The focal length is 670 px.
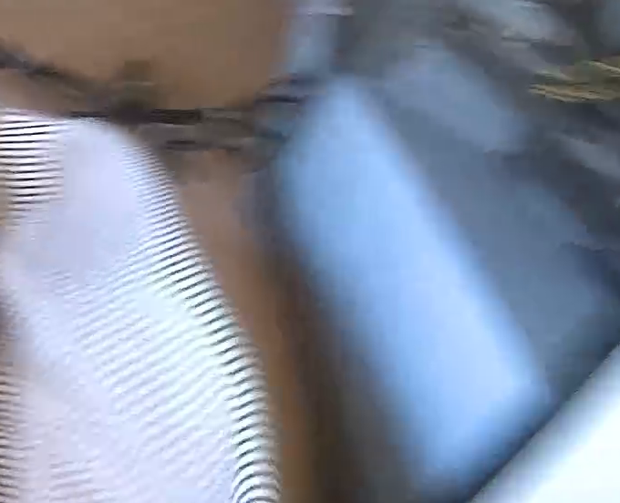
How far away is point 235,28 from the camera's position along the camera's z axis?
1.669 feet

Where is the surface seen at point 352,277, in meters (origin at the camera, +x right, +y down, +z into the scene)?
(0.021, 0.013, 0.335)

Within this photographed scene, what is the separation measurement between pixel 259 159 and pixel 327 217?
0.135 meters

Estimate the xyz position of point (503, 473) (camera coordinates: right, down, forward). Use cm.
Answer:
(5.3, 5.9, 17.1)

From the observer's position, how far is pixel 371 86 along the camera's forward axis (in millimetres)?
434

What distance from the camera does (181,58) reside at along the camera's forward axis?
0.514m

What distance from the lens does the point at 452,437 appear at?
20.8 cm

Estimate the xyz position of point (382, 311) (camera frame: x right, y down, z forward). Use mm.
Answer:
(32, 26, 297)

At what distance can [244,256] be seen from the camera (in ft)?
1.444

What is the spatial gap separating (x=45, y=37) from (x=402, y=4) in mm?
270

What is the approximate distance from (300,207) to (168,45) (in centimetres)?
19.2

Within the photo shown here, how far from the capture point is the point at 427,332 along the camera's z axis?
25.7cm

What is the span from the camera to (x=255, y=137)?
0.531 metres

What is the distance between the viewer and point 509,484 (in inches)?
6.60

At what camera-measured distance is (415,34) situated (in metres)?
0.423
